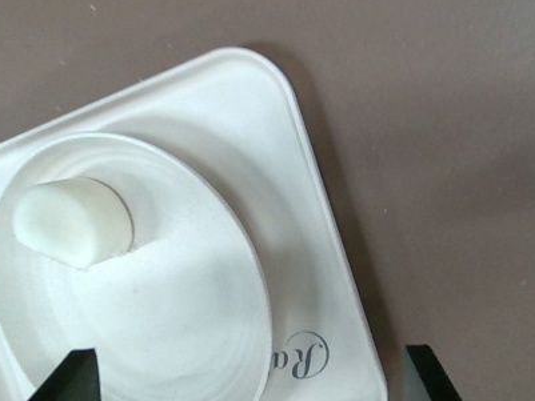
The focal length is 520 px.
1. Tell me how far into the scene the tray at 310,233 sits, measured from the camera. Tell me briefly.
Estimated at 27.3 centimeters.
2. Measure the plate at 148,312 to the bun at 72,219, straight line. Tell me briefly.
Roughly 7.7 centimeters.
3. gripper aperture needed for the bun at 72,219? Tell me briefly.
Best guess: 6.5 centimeters.
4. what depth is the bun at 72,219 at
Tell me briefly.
Maybe 29.2 centimeters.
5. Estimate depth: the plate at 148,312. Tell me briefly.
Around 32.3 centimeters.
